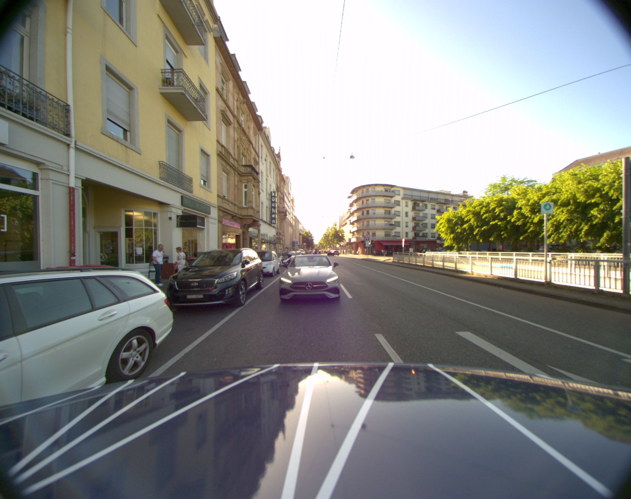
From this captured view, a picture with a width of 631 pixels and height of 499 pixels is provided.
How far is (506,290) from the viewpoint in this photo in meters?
8.85

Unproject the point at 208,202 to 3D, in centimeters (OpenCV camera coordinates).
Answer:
(-678, -308, 1386)

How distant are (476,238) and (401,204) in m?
36.3

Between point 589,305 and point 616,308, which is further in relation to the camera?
point 589,305

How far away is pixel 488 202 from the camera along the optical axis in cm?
2496

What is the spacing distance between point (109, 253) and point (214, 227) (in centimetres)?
542

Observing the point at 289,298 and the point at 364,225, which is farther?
the point at 364,225

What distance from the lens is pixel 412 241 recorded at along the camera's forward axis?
5985cm

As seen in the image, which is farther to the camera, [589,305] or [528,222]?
[528,222]

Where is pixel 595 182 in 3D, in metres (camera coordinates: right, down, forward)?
(19.01, -4.73, 15.13)

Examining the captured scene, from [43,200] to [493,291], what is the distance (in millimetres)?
14564

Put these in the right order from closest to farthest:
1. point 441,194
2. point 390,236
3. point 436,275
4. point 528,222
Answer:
1. point 436,275
2. point 528,222
3. point 390,236
4. point 441,194

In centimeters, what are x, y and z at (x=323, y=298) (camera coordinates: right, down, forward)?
(19, 132, 632)

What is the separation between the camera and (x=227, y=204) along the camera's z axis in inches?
659

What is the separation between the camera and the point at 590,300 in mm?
6664

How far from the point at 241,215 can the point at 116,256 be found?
948cm

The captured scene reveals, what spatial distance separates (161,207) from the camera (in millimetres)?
10222

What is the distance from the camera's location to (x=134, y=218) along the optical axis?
11.5 m

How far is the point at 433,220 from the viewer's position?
214 ft

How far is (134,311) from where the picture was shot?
9.65 feet

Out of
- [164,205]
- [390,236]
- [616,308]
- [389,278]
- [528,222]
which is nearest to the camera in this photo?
[616,308]

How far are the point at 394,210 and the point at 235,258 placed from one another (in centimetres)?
5712

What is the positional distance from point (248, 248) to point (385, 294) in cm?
1663
